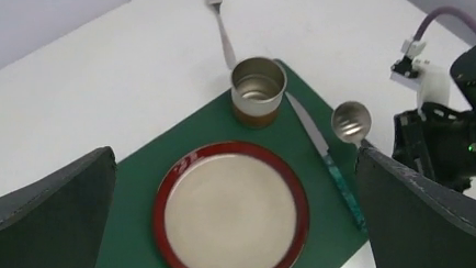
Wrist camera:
With the gripper as reference, the spoon at x=350, y=116 sits to the right.
Measured left/right from the fingertips, the plate at x=230, y=204 sits 1.0 centimetres left.
